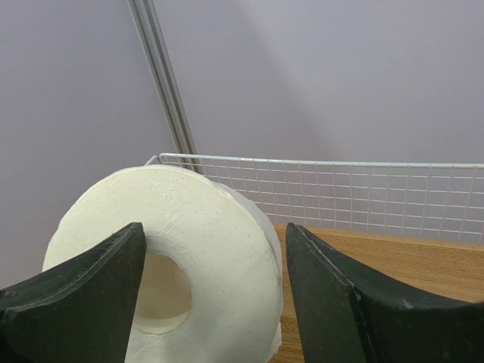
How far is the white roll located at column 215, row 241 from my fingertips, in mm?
About 7 mm straight-line.
